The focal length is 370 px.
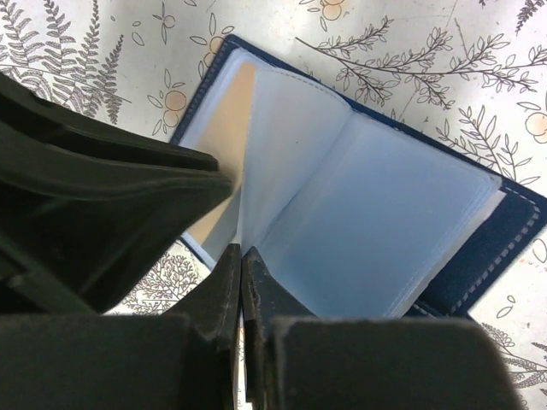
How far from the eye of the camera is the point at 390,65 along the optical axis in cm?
17.3

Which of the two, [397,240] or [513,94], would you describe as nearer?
[397,240]

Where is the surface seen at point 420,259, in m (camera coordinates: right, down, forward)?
(0.054, 0.020, 0.140)

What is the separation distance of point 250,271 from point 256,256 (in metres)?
0.018

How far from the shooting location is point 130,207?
0.419ft

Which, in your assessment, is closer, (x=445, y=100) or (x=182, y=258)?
(x=445, y=100)

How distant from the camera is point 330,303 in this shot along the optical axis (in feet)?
0.483

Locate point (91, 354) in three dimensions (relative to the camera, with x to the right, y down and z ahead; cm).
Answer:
(-1.6, 1.3, 3.0)

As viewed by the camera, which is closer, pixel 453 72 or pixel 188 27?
pixel 453 72

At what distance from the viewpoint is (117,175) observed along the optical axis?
0.114m

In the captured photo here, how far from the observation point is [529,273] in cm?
17.1

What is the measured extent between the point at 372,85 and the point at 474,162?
2.24 inches

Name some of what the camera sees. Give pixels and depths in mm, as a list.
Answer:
- navy cover [515, 226]: 166 mm

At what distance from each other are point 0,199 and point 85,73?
0.148m

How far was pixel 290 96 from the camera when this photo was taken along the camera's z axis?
139 mm

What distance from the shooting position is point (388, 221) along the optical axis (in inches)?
5.60

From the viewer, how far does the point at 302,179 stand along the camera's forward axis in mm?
144
